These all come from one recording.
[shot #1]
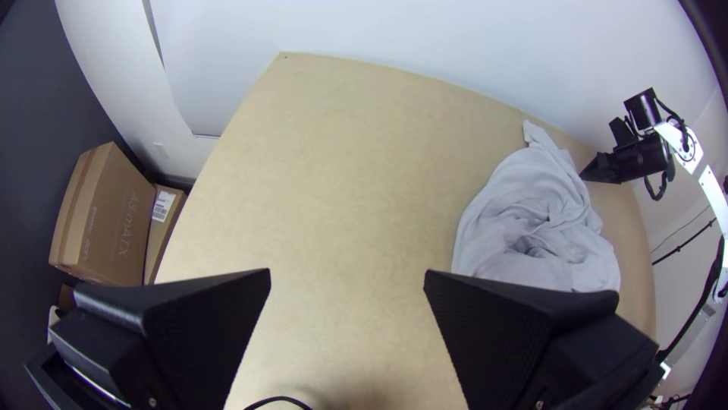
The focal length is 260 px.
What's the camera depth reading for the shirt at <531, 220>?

~14.8in

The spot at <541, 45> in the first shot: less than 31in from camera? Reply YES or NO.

YES

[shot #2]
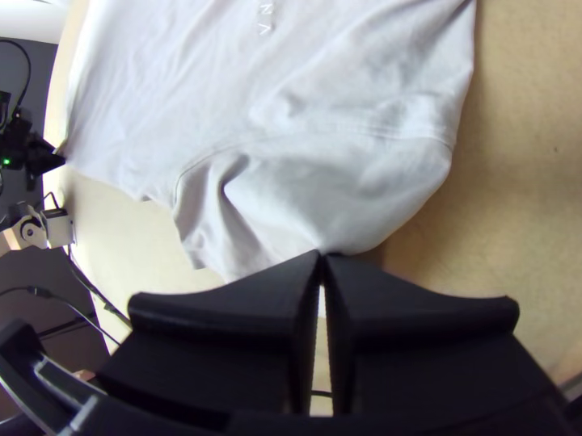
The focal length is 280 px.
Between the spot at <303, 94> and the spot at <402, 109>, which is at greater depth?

the spot at <303, 94>

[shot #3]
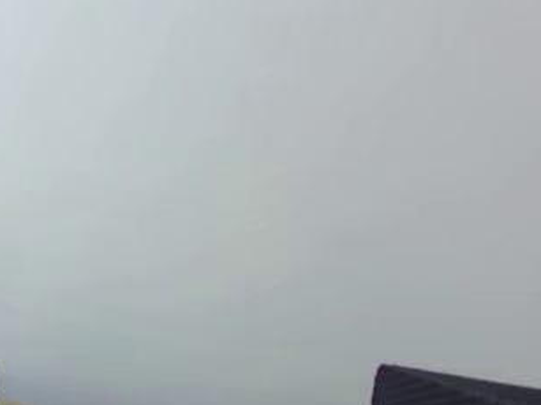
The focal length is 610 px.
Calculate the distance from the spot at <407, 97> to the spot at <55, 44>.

~12.4in

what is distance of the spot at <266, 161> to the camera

~20.3in

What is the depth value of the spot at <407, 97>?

~19.4in

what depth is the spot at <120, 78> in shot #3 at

~20.3in

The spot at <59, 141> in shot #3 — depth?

~20.9in

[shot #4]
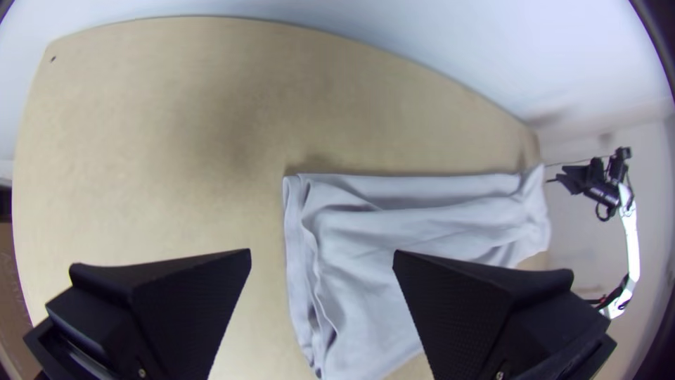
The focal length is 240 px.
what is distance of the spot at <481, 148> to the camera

~13.2in

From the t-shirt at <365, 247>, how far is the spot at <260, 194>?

~4.0in

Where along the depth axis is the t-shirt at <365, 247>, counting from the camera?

~8.1in

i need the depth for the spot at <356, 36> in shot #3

~19.2in

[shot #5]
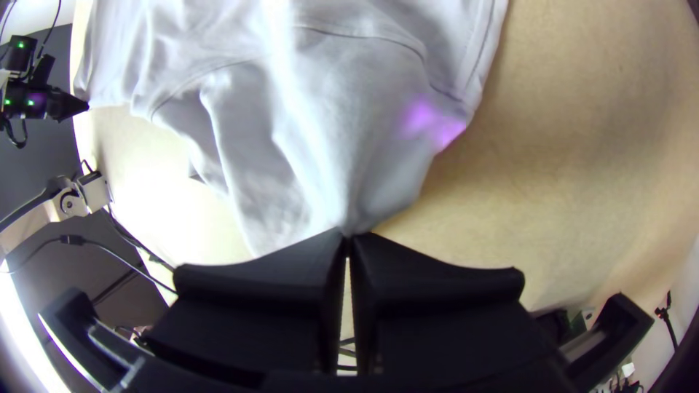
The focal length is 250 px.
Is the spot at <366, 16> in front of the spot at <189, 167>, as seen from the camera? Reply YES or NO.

YES

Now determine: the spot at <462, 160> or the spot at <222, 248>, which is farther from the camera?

the spot at <222, 248>

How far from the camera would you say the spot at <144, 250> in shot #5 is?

~12.4in

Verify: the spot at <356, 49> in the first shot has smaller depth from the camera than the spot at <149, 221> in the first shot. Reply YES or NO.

YES

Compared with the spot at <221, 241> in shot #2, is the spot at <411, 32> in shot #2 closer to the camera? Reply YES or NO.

YES

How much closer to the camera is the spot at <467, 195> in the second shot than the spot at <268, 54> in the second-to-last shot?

2.0in

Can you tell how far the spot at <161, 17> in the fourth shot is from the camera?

~5.4in

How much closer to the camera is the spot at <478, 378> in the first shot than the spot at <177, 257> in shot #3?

18.8in

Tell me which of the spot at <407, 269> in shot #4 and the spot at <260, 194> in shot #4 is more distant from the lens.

the spot at <260, 194> in shot #4

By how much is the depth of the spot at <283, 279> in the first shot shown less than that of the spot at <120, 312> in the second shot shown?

2.2in

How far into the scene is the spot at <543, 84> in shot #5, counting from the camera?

~3.5in

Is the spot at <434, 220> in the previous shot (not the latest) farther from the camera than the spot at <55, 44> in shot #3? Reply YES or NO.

NO

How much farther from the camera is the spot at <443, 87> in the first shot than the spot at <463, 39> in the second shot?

16.2in

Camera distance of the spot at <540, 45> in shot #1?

~15.0in

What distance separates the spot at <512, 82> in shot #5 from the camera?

~3.7in

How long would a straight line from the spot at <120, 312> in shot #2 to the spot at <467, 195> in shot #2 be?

~18.1in

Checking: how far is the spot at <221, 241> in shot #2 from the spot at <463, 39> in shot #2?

~7.9in

